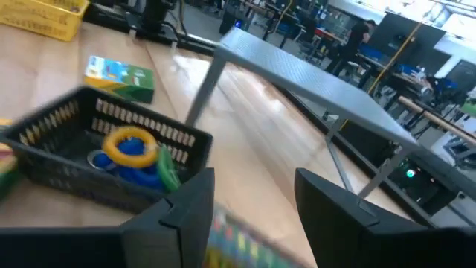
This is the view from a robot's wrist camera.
(1) The yellow-green crayon box at pixel (x=124, y=79) is fixed in place. Closer to the camera or farther from it: which way does the basket at pixel (x=53, y=138) have to go to reach it?
[A] farther
[B] closer
Solution: [A]
(2) Would the gripper need to travel left to come in line with the yellow-green crayon box at pixel (x=124, y=79), which stays still?
[A] Yes
[B] No
Solution: [A]
(3) Keeping the camera still, which direction would the basket at pixel (x=53, y=138) have to move to be centred left-to-right in the image? Choose left or right.
[A] left
[B] right
Solution: [B]
(4) Tell me if the yellow-green crayon box at pixel (x=124, y=79) is up or down from the basket at pixel (x=53, y=138) in this photo.
[A] up
[B] down
Solution: [A]
